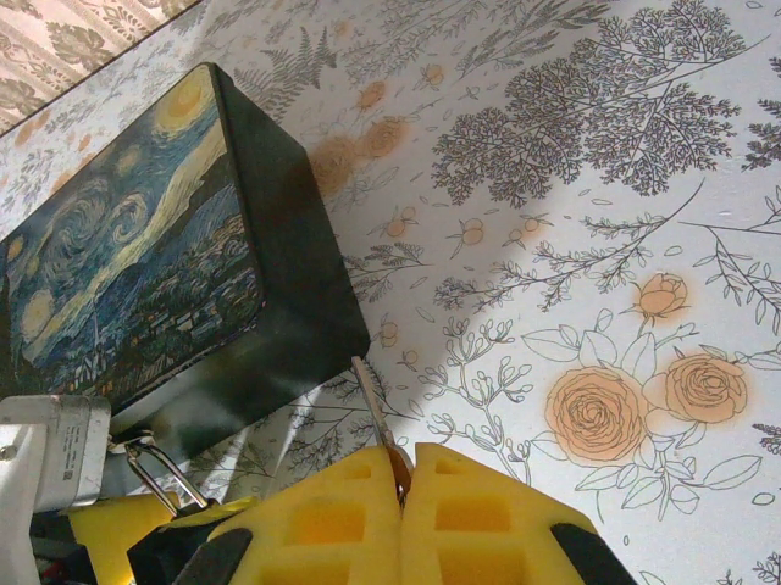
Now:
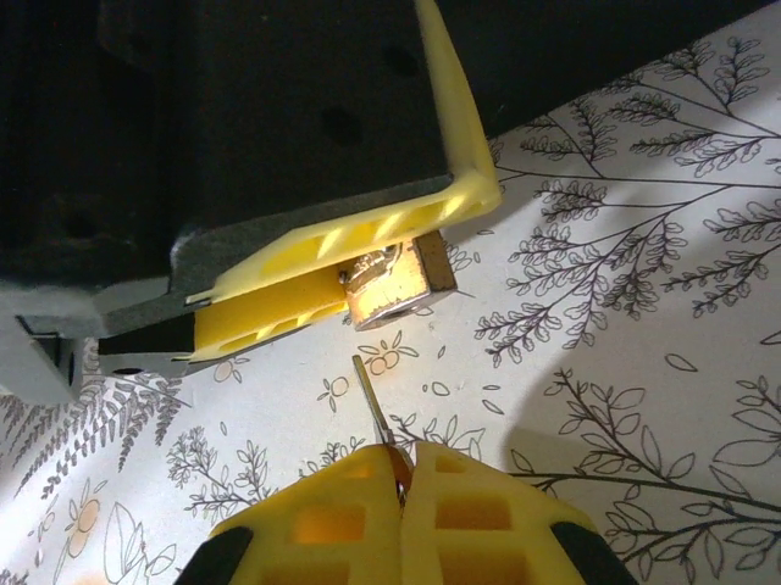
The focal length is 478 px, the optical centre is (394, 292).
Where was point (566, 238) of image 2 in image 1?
[304, 441]
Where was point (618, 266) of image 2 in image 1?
[323, 454]
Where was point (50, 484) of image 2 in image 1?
out of view
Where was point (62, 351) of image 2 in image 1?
moved
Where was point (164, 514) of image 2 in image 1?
out of view
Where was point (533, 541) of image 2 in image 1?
on the gripper
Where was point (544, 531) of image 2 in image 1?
on the gripper
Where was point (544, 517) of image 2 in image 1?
on the gripper
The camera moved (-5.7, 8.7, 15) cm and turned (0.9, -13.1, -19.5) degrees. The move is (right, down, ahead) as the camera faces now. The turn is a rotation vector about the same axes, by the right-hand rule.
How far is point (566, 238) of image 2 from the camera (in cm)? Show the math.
Match in image 1: (304, 441)
Lens distortion: small
Corrected for the turn = (304, 441) rotated by (-0.9, 13.1, 19.5) degrees = (368, 425)
Disparity in x = 368 − 566 = -198 px
Pixels from centre = 368 − 394 = -26 px
Depth = (focal length × move right − pixels from centre × move ahead) ÷ disparity = (478 × (-5.7) − (-26) × 15) ÷ (-198) = (-2724.6 − (-390)) ÷ (-198) = -2334.6 ÷ (-198) = 11.8 cm
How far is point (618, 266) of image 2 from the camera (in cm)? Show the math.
Match in image 1: (323, 454)
Lens distortion: small
Corrected for the turn = (323, 454) rotated by (-0.9, 13.1, 19.5) degrees = (380, 445)
Disparity in x = 380 − 618 = -238 px
Pixels from centre = 380 − 394 = -14 px
Depth = (focal length × move right − pixels from centre × move ahead) ÷ disparity = (478 × (-5.7) − (-14) × 15) ÷ (-238) = (-2724.6 − (-210)) ÷ (-238) = -2514.6 ÷ (-238) = 10.6 cm
